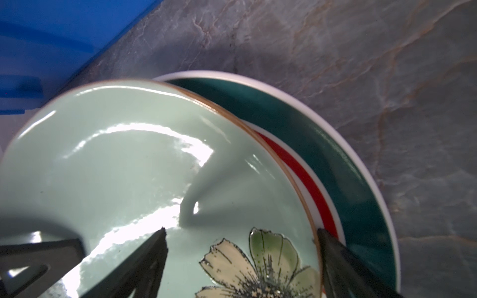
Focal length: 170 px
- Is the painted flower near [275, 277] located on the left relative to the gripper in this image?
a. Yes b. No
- b. No
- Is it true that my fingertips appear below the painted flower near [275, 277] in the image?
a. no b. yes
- a. no
